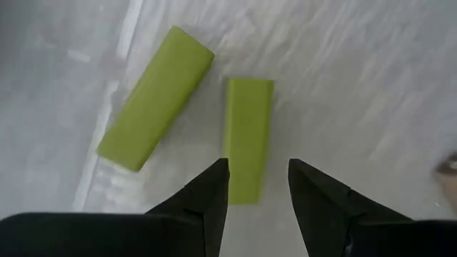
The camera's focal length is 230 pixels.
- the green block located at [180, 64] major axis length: 0.074 metres
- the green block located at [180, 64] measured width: 0.024 metres
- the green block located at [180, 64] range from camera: 0.112 metres
